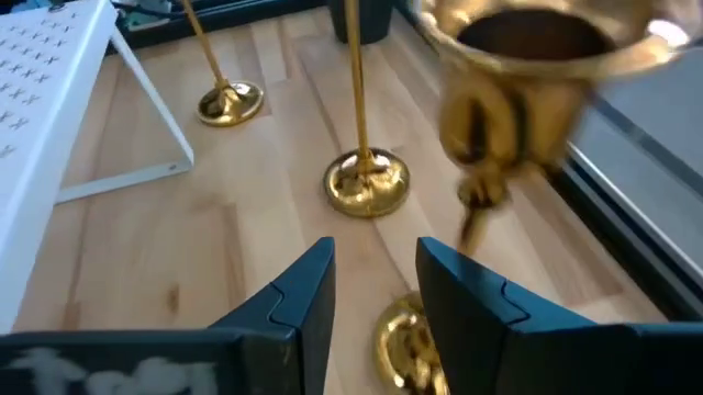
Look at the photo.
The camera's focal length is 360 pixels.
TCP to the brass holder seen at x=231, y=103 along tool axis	260 mm
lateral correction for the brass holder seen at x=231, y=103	left
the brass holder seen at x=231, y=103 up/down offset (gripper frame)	up by 19 mm
